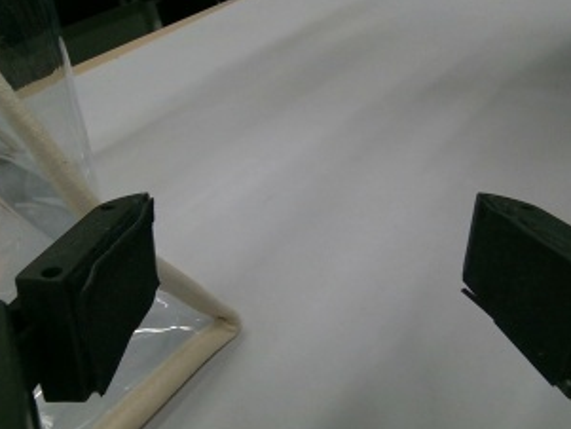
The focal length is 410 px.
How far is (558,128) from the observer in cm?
24.4

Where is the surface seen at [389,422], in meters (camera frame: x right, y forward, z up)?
(0.034, 0.134, -0.068)

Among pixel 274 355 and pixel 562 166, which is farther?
pixel 562 166

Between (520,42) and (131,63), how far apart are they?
35.5cm

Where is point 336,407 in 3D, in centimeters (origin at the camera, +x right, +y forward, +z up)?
(1.7, 14.0, -6.6)

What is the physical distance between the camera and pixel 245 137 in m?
0.278

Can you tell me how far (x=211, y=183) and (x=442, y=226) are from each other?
0.131m

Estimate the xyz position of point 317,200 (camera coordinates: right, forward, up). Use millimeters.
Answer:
(17, 222, 8)

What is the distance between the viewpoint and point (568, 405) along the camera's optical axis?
132 millimetres

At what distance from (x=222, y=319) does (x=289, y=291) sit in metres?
0.031

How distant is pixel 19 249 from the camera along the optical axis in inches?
8.74

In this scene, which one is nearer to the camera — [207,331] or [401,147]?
[207,331]

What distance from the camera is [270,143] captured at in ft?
0.882

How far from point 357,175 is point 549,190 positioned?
96 mm

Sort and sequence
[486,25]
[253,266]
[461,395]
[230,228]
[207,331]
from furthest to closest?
[486,25], [230,228], [253,266], [207,331], [461,395]

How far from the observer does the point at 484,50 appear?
0.336 meters

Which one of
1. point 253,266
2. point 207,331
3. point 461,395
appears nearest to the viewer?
point 461,395

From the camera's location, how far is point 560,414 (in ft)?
0.426

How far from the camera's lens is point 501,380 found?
0.459 ft

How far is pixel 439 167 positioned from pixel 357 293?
9.8 centimetres

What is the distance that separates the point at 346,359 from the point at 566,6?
1.370 feet

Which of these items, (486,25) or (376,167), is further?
(486,25)

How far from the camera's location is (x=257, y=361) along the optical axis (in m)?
0.156
